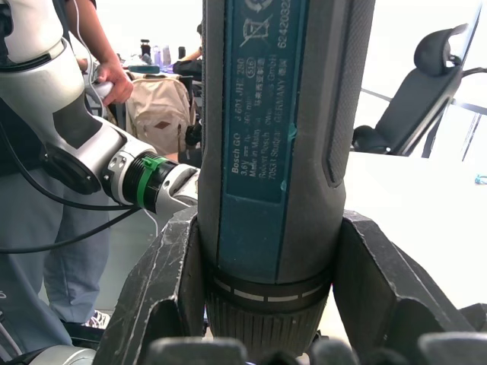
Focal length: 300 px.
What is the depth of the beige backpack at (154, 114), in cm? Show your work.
Real size ≈ 28.5 cm
Edge pixels: (126, 112), (194, 118)
Size in pixels = √((194 - 126)² + (118 - 112)²) = 68 px
Distance = focal length × real size / size in pixels = 300 × 28.5 / 68 = 125.7 cm
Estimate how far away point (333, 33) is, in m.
0.056
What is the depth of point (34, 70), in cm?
23.4
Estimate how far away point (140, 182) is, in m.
0.268
